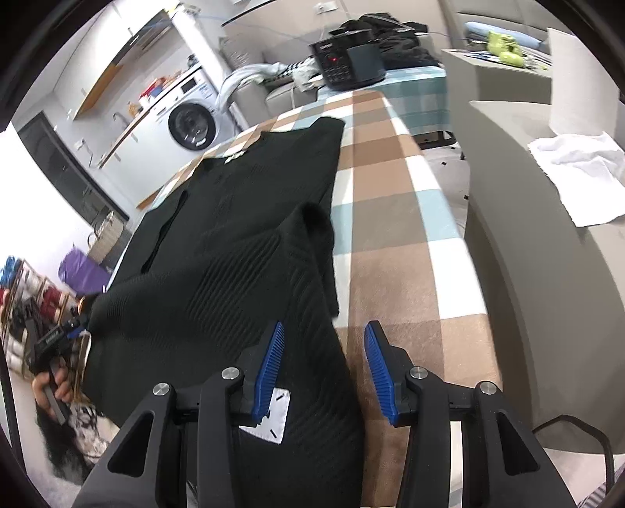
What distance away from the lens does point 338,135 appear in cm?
30.2

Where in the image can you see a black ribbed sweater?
(242, 195)

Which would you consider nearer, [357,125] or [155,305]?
[155,305]

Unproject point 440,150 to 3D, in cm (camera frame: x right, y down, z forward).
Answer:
(49.9, -50.8, 84.3)

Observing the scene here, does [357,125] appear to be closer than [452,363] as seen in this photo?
No

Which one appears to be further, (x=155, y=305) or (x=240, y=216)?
(x=240, y=216)

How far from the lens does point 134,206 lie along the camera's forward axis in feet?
7.259

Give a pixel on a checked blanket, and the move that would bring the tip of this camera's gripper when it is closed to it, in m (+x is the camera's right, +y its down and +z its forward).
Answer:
(391, 195), offset (0.062, -0.105, 0.080)

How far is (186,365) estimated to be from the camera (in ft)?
0.574

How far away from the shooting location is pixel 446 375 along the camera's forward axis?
4.52 inches

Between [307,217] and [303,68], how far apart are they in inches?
58.31

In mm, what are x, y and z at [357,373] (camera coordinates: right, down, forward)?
(21, 64, 137)

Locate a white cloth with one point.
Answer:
[578, 171]

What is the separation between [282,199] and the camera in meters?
0.256

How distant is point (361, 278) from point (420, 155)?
0.163 m

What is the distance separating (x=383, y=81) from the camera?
0.694m

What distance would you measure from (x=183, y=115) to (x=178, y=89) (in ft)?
0.825

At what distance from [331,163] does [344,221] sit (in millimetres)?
97

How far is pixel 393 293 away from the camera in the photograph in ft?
0.514

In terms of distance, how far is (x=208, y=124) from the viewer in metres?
1.461

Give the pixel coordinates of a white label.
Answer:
(270,414)
